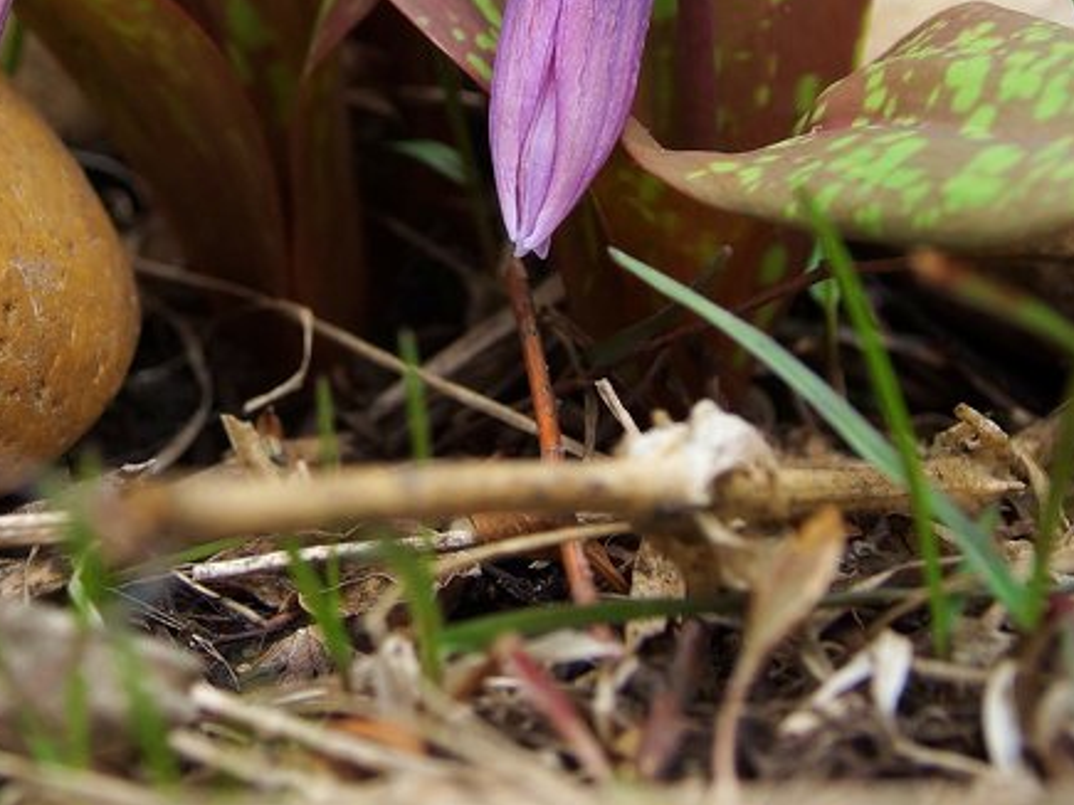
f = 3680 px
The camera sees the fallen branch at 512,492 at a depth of 19.6 centimetres.
